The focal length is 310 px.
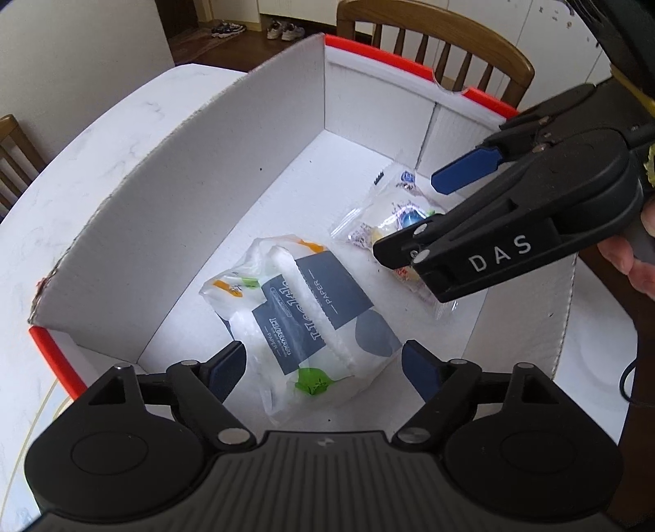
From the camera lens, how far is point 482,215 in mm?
85

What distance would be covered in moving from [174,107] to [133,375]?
0.364 meters

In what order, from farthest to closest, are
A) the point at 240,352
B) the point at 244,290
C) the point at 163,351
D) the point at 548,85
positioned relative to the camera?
the point at 548,85, the point at 163,351, the point at 244,290, the point at 240,352

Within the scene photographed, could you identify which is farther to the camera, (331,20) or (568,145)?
(331,20)

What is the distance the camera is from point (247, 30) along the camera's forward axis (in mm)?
1893

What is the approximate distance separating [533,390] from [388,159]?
0.242m

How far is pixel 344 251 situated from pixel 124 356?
0.591 ft

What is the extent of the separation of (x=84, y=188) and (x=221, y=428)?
0.352m

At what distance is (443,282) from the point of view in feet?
0.304

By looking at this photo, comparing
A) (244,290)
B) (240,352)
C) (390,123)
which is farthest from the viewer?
(390,123)

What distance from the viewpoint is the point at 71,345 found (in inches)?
4.56

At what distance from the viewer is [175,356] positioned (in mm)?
196

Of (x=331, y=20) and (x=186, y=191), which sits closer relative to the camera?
(x=186, y=191)

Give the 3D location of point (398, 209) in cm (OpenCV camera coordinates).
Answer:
(4.8, -4.1, 19.3)

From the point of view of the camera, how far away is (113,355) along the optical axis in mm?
164

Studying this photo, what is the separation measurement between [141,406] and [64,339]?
9.7 cm

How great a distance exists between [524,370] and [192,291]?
0.701ft

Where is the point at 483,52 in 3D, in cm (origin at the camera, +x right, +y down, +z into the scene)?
(33.3, -46.1, 45.2)

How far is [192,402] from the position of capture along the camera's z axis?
0.071m

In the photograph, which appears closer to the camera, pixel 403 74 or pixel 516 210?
pixel 516 210

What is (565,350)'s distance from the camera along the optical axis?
199mm

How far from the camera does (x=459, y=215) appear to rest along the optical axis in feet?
0.325

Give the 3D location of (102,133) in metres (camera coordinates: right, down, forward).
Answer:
(-0.304, -0.191, 0.306)
